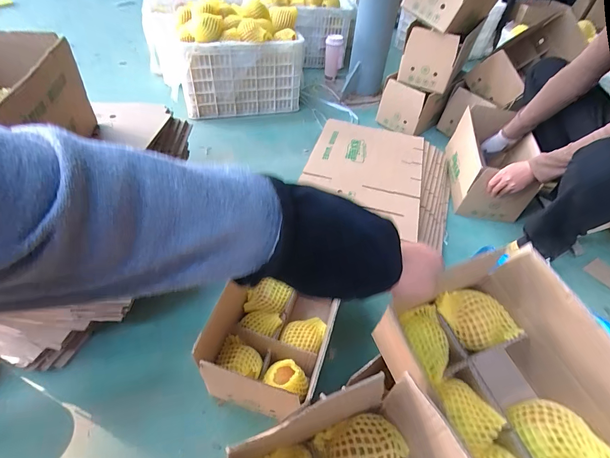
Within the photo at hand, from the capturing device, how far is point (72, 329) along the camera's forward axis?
650 millimetres

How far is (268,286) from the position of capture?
0.723 meters

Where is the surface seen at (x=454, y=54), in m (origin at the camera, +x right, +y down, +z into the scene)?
(0.526, -0.614, 1.147)

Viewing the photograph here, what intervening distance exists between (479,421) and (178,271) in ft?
1.370

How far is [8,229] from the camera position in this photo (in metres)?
0.155

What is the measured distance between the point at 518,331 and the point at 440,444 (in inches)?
9.29

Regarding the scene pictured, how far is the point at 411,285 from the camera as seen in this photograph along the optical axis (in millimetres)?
359

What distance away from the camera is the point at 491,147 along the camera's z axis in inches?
45.15

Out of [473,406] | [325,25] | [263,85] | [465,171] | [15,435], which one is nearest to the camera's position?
[473,406]

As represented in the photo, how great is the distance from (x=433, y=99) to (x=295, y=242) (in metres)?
1.262

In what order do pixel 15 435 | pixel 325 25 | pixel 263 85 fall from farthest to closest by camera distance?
pixel 325 25 > pixel 263 85 > pixel 15 435

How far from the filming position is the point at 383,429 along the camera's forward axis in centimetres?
37.9

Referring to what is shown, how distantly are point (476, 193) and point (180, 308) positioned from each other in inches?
35.51

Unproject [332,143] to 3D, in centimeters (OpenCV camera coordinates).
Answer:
(9.9, -30.6, 116.4)

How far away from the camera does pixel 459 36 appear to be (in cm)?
115.6

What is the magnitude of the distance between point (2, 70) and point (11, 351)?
54.1 cm

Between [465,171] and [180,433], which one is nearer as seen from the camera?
[180,433]

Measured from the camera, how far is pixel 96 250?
0.619ft

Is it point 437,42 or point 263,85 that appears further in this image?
point 263,85

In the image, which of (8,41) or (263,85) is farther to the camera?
(263,85)

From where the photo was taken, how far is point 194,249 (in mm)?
227

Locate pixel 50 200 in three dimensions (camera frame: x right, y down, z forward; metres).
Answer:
(-0.130, -0.015, 0.167)

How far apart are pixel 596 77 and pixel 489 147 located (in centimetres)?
31.8
